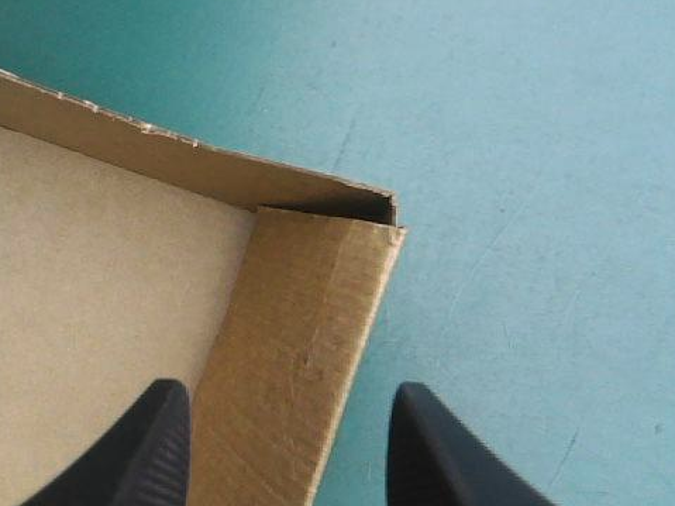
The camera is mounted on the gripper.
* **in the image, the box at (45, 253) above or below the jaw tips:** above
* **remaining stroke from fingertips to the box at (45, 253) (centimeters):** 19.5
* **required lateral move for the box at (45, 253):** left
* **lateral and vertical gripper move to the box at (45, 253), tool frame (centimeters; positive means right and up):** (-10.9, -4.2)
